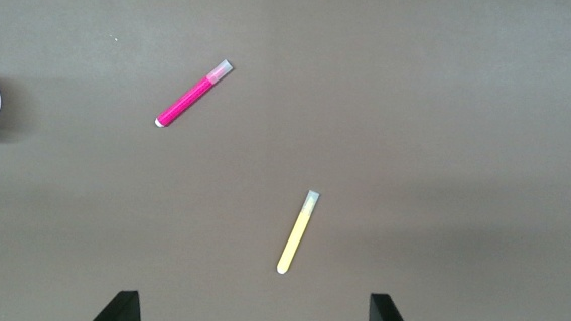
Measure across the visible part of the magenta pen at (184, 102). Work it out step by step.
Physical size ≈ 13.5 cm
Edge pixels: (157, 126), (229, 63)
Apparent size = √((229 - 157)² + (126 - 63)²) = 96 px
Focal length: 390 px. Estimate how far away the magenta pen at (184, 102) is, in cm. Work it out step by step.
Depth = focal length · physical size / apparent size = 390 · 13.5 / 96 = 54.8 cm
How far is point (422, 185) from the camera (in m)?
0.563
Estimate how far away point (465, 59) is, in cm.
53.4
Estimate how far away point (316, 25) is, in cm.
53.1
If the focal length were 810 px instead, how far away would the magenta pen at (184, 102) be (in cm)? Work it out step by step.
Depth = focal length · physical size / apparent size = 810 · 13.5 / 96 = 113.9 cm
